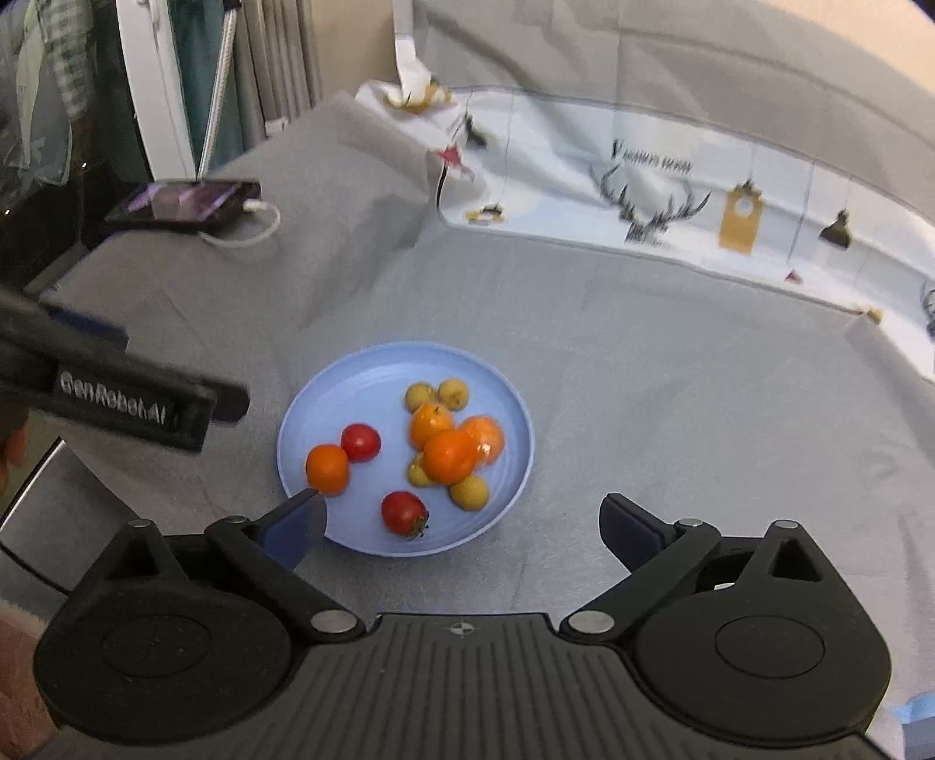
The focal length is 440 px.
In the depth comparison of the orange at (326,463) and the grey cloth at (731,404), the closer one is the orange.
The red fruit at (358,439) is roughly 3 cm across.
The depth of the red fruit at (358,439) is 33 cm.
